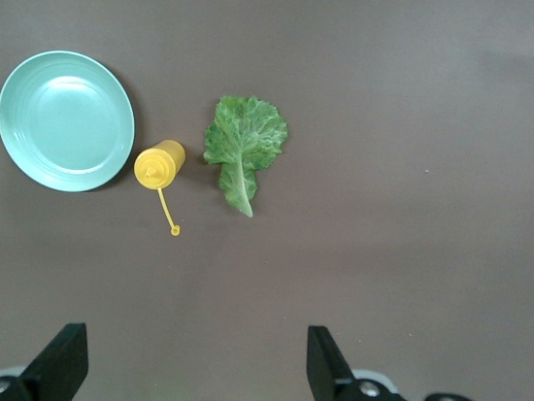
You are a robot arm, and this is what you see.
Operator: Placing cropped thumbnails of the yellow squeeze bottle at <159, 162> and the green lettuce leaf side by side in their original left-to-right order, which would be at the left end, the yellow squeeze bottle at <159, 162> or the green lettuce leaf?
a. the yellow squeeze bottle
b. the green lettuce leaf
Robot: a. the yellow squeeze bottle
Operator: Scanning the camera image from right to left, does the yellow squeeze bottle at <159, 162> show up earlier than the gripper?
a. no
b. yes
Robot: a. no
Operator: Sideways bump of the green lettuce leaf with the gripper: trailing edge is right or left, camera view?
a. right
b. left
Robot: b. left
